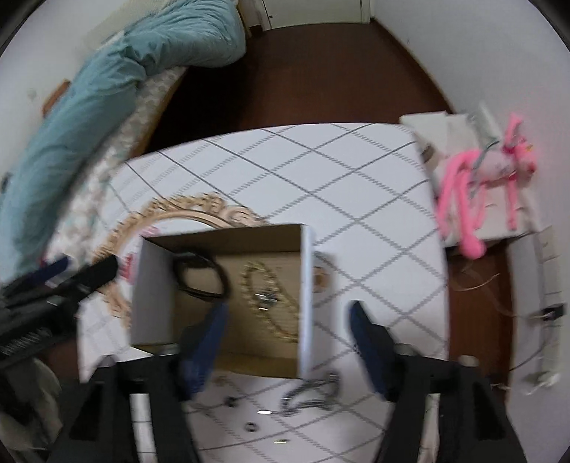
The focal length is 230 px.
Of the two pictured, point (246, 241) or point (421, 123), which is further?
point (421, 123)

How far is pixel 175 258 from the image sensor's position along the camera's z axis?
0.237m

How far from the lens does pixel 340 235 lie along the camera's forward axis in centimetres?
24.2

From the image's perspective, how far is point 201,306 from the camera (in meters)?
0.241

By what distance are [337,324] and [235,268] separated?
12.5 centimetres

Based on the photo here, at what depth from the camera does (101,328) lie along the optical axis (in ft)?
0.858

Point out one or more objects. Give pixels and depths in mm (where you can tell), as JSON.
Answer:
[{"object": "pink plush toy", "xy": [481, 178]}, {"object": "silver chain", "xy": [312, 395]}, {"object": "black watch", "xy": [200, 277], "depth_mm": 253}, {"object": "open cardboard box", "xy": [305, 285], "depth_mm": 161}, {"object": "gold bead bracelet", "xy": [268, 301]}]

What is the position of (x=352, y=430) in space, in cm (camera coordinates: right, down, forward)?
(7.0, 20.6, 16.4)

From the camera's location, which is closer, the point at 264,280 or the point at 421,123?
the point at 264,280

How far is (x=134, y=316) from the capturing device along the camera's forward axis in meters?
0.184

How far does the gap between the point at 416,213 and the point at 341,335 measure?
0.159 meters

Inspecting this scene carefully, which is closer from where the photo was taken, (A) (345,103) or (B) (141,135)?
(B) (141,135)

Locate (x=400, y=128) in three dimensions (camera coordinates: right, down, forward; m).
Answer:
(0.166, -0.152, 0.278)

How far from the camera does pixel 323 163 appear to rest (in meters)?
0.278

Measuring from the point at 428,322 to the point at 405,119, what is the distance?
2.035ft

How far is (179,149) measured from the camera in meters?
0.346

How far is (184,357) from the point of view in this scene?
0.070 metres

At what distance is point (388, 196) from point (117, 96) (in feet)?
2.001
